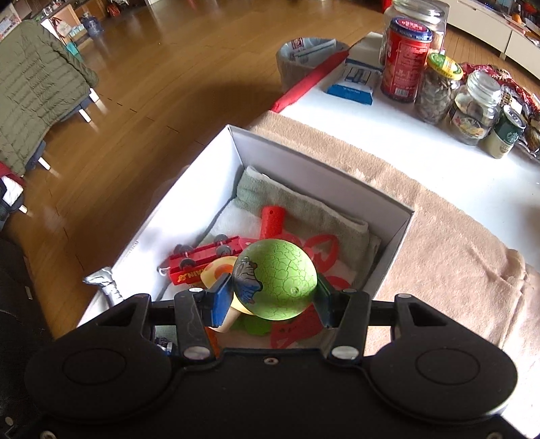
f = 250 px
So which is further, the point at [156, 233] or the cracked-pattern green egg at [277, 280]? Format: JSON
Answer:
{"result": "point at [156, 233]"}
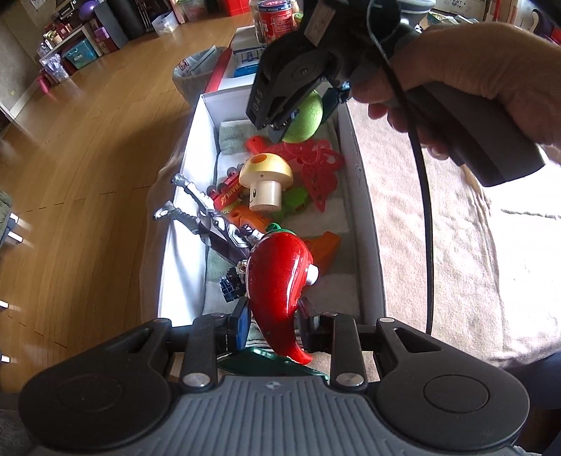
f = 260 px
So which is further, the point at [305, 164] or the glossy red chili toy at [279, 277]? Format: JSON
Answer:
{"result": "point at [305, 164]"}
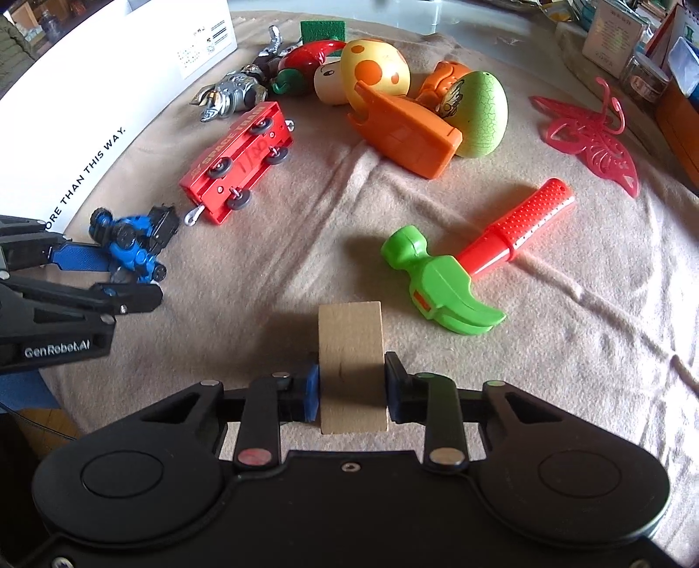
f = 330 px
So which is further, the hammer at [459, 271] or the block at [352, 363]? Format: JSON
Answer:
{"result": "hammer"}
